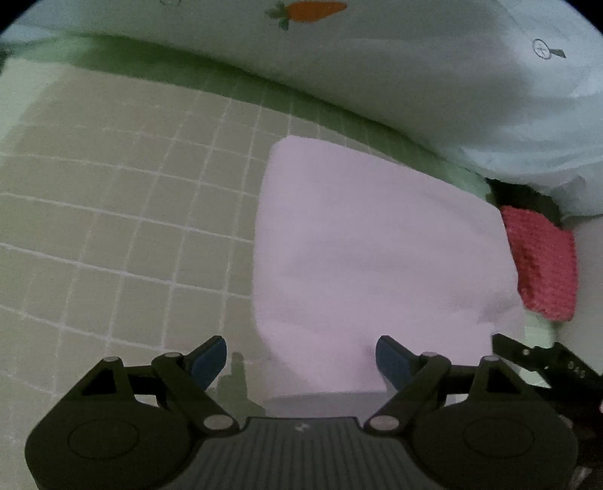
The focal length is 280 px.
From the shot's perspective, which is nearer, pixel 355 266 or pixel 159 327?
pixel 159 327

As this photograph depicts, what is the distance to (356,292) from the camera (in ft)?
0.623

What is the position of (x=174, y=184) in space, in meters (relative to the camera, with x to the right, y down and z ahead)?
(-0.108, -0.076, 0.215)

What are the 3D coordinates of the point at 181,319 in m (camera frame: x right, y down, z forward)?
(-0.079, 0.030, 0.175)

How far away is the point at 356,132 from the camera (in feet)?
1.200

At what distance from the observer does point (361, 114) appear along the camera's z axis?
36.5cm

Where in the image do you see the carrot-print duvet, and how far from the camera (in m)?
(377,75), 0.282 m

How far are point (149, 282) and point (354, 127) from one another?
34.8 cm

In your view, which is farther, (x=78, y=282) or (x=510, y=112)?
(x=510, y=112)

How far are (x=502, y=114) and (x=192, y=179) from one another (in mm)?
393

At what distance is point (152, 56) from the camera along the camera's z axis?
0.892 ft

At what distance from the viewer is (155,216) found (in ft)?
0.641

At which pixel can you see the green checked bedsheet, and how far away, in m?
(112,226), 0.180 m

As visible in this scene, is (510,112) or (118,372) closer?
(118,372)

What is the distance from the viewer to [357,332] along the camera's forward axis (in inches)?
7.05

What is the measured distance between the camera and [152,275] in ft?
0.579

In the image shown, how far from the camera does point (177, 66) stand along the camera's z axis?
0.923 feet

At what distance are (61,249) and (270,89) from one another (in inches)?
12.75

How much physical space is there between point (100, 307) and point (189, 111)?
0.228 m
